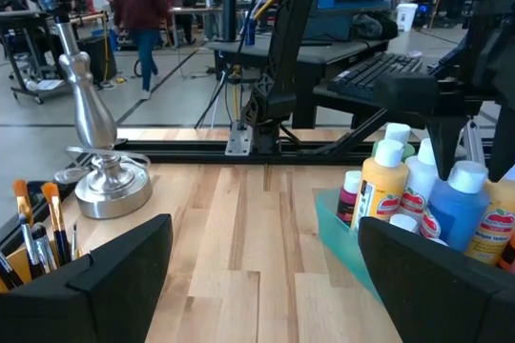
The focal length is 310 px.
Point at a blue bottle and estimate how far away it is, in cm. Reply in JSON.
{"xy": [459, 201], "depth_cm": 29.9}
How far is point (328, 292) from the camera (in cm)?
37.2
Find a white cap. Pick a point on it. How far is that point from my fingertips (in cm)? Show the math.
Where the fingertips would meet: at (266, 228), depth ≈ 11.0 cm
White cap: at (469, 172), depth ≈ 29.2 cm
Ahead = object depth - fingertip depth = 29.2 - 11.0 = 18.2 cm
Right of the fingertips ≈ 21.1 cm
Down from the fingertips ≈ -2.1 cm
Straight-line distance = √(ahead² + right² + down²) = √(18.2² + 21.1² + (-2.1)²) = 27.9 cm
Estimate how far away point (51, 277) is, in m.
0.063
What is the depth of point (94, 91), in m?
0.461
